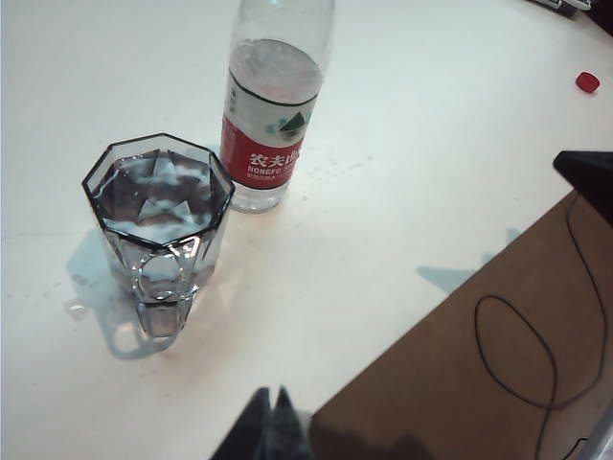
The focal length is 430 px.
Question: Distance from the jaw tips to the mug at (x=158, y=225) along the approach axis?
Answer: About 0.153 m along the axis.

Question: I need to line up with the mug at (x=158, y=225). How far sideways?
Answer: Looks like 0.081 m left.

